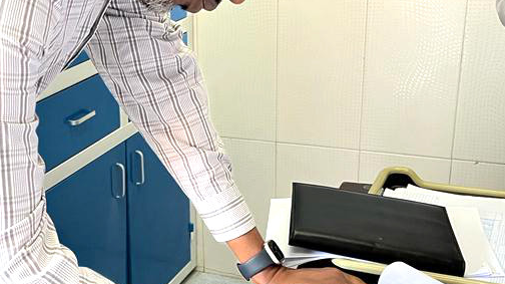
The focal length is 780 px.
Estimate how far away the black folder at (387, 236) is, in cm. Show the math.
Edges: (289, 220), (461, 250)
Physical size ≈ 23.7 cm
Size in pixels = √((461 - 289)² + (250 - 220)²) = 175 px
Distance = focal length · physical size / size in pixels = 780 · 23.7 / 175 = 105.6 cm
